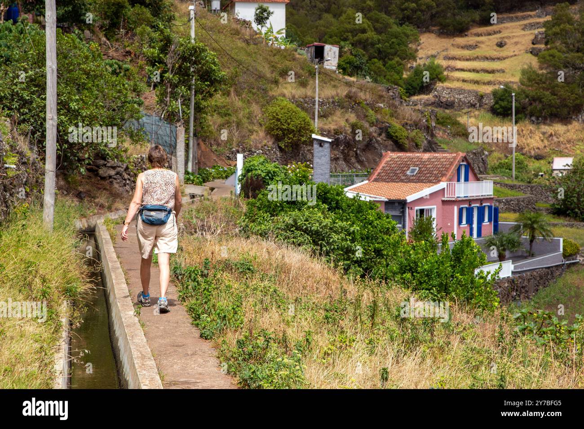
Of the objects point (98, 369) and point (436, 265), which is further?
point (436, 265)

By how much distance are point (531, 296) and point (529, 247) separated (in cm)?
563

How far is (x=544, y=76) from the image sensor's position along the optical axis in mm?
78812

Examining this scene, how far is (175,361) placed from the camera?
6359 millimetres

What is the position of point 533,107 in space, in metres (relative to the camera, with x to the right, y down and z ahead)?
(28.56, -12.65, 76.06)

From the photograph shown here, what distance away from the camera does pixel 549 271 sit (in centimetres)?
3102

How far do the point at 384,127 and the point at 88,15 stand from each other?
27.2 m

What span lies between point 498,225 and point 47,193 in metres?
30.9

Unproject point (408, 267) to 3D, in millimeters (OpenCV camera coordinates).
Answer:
(3022, 1380, 16703)

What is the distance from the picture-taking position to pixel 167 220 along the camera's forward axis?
7.98 m

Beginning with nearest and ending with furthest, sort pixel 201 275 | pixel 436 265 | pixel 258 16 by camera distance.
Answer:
pixel 201 275 → pixel 436 265 → pixel 258 16

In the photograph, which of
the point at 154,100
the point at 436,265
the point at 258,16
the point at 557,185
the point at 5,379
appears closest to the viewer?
the point at 5,379

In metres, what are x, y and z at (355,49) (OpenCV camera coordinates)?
(6.98, -18.26, 71.25)

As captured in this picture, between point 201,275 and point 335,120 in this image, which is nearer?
point 201,275

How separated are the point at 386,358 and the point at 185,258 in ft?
18.9

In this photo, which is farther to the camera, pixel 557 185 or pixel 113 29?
pixel 557 185

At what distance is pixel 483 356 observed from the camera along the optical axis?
290 inches

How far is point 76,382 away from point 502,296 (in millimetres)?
22733

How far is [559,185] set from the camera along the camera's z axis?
47.0 metres

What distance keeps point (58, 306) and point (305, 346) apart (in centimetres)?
365

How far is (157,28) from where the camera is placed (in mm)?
37781

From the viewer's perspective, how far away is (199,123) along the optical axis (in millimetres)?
34594

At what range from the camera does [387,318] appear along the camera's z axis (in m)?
8.52
